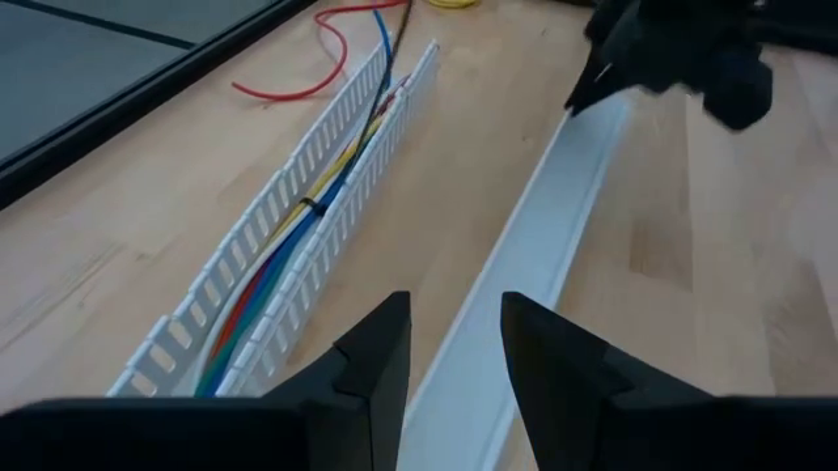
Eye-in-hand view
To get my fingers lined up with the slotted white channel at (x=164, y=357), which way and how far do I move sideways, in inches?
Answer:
left 6.1 inches
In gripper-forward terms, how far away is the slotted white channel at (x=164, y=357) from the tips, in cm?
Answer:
10.0 centimeters
